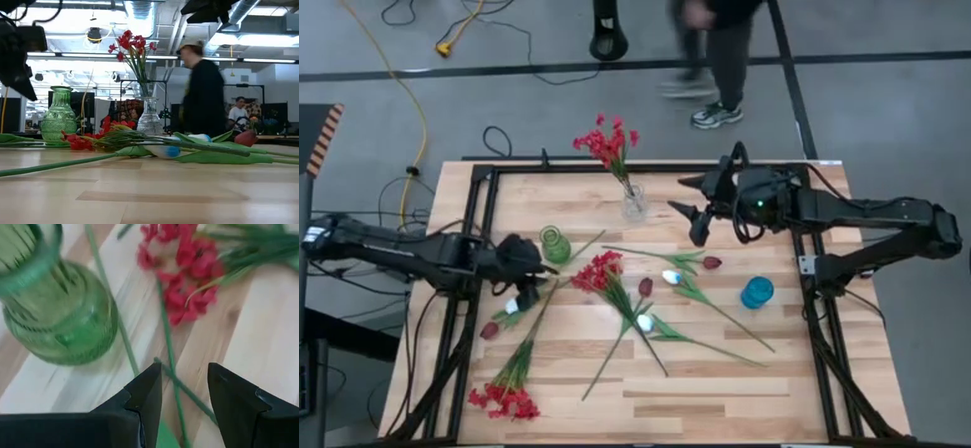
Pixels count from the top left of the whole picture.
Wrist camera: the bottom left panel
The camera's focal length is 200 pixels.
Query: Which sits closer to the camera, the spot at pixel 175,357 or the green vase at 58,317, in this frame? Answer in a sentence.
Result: Of the spot at pixel 175,357 and the green vase at 58,317, the camera is closer to the green vase at 58,317.
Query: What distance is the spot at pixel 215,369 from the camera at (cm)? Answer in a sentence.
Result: In this image, the depth of the spot at pixel 215,369 is roughly 9.3 cm.
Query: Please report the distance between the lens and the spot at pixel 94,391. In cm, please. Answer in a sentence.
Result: The distance from the camera to the spot at pixel 94,391 comes out to 19.2 cm.
